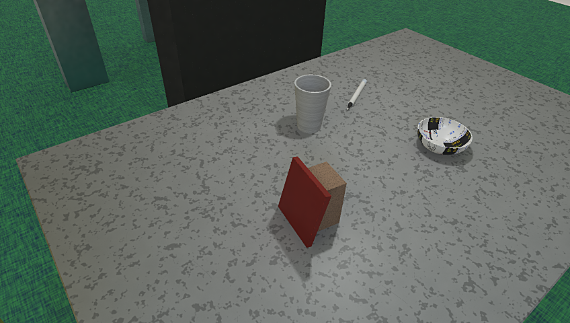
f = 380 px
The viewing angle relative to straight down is 49°.
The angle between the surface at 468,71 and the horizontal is 0°.
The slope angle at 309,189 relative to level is 77°.
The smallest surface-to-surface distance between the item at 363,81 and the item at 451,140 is 15.4 cm.
